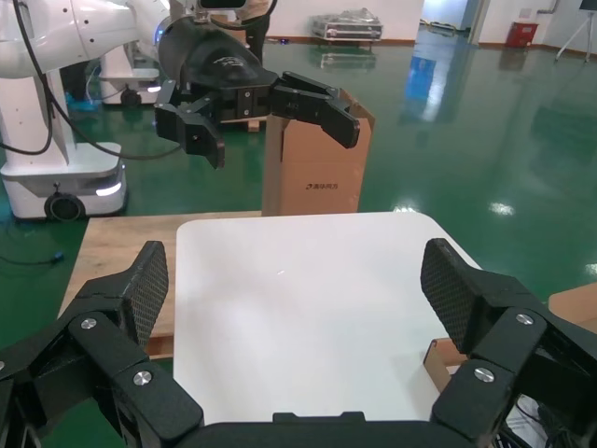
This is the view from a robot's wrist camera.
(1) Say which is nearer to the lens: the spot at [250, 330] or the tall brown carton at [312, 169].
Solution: The spot at [250, 330]
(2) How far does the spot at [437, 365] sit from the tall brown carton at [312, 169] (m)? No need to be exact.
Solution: Roughly 0.8 m
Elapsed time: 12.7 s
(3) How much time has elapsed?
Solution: The elapsed time is 12.7 s.
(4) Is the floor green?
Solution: Yes, the floor is green.
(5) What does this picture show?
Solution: A robot gripper's black fingers are held over an empty white tabletop, with another robot arm, cardboard boxes and a shiny green floor beyond.
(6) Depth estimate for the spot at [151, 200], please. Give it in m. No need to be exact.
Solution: Roughly 2.4 m
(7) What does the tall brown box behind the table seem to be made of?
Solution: Cardboard
